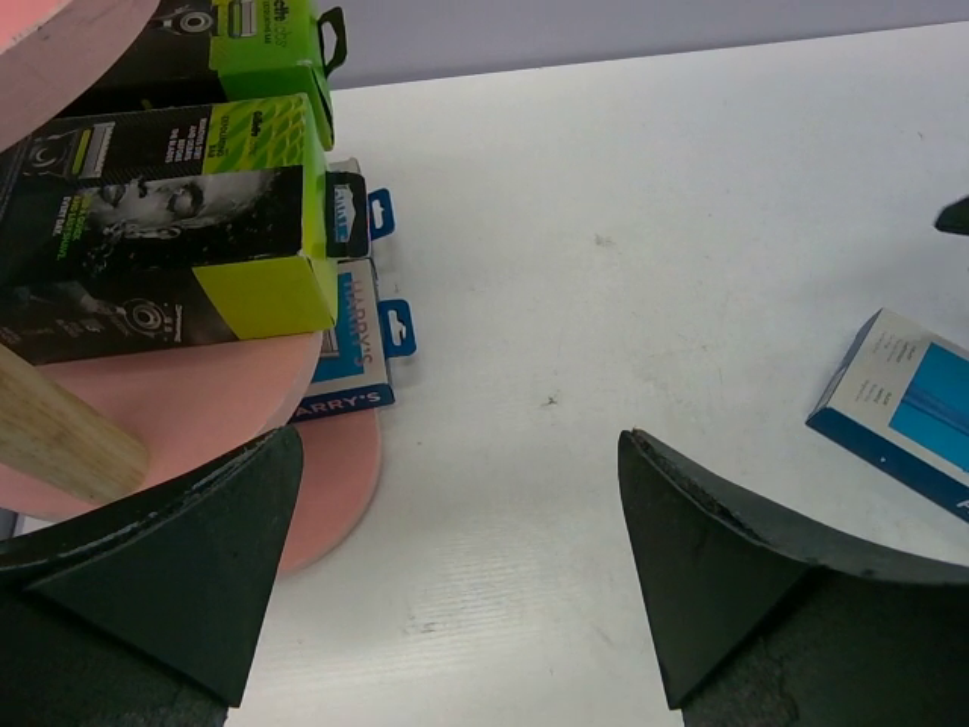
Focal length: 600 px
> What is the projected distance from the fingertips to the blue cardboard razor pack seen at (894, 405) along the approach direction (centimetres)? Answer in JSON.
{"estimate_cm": 17.2}
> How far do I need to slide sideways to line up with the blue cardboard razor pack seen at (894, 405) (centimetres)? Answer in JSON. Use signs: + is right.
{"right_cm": 29.9}
